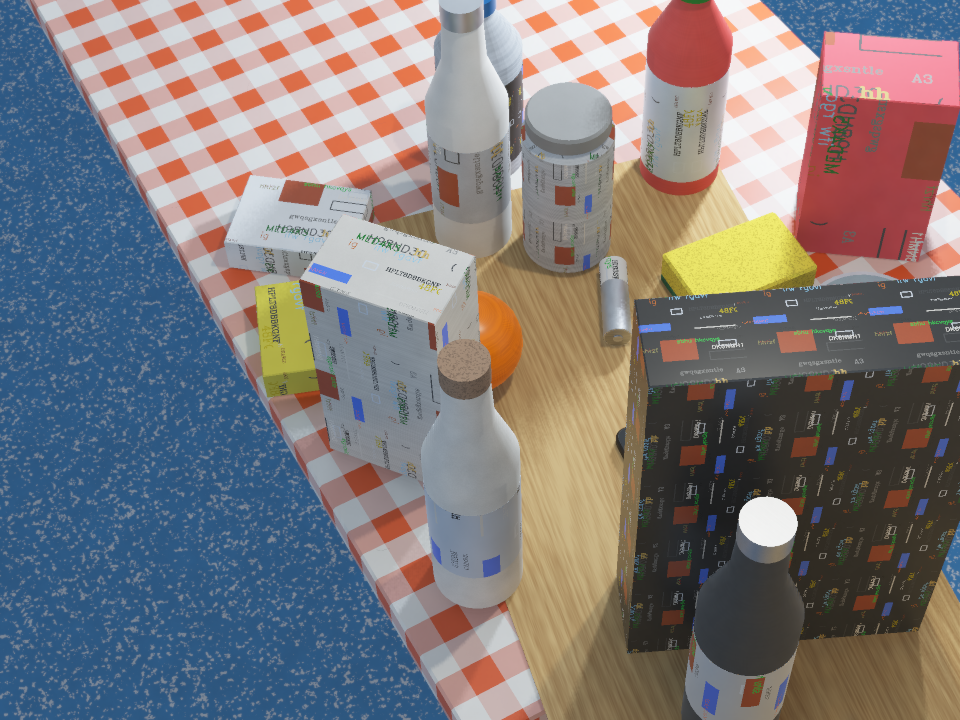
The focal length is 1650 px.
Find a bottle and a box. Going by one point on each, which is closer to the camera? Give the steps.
Bottle: pixel (747, 622), depth: about 89.4 cm
Box: pixel (876, 144), depth: about 116.4 cm
Depths: 89.4 < 116.4
Closer to the camera: bottle
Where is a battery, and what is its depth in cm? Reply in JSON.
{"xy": [615, 301], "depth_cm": 121.2}
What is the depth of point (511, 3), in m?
1.45
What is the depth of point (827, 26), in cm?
276.2
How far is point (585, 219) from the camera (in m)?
1.21
